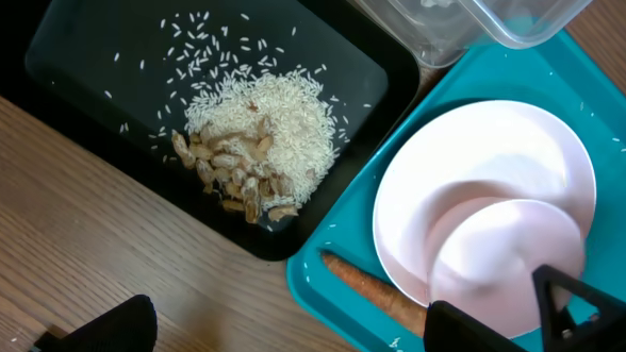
Once the photo is flipped left to right, which side of the frame holds the teal tray at (547, 76), left or right? Answer: left
Which side of the image has the pink-white plate at (497, 150) in it, left or right? Answer: right
